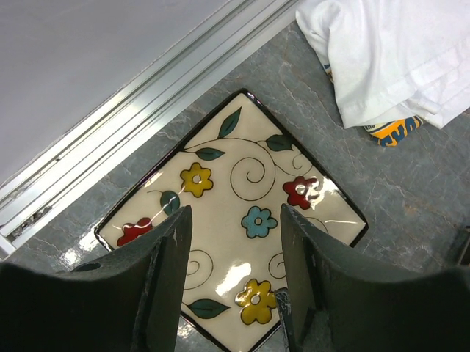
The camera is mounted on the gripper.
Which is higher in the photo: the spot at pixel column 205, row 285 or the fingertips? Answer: The fingertips
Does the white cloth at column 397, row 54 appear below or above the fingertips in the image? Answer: Above
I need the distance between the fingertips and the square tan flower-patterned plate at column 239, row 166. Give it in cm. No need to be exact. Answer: Approximately 16 centimeters
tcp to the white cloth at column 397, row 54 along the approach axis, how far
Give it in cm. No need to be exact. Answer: Approximately 20 centimeters
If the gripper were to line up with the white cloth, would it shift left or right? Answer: Right
